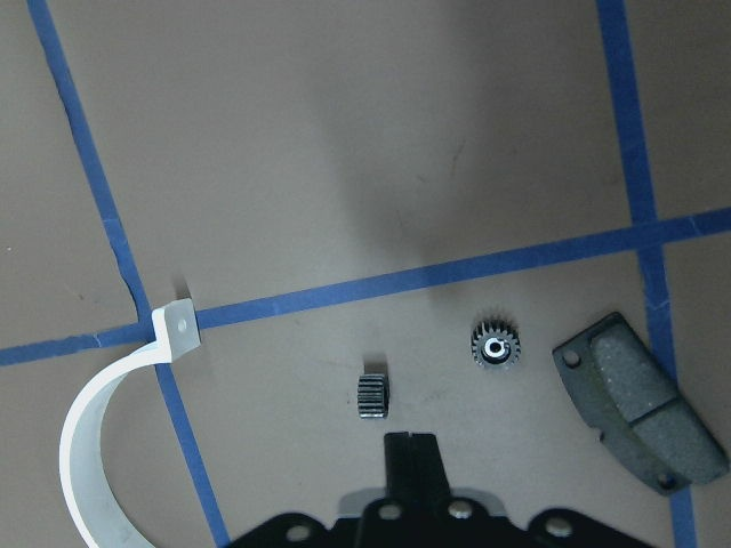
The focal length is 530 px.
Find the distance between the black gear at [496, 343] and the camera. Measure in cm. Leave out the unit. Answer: 25.6
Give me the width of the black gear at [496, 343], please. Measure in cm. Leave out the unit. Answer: 2.2
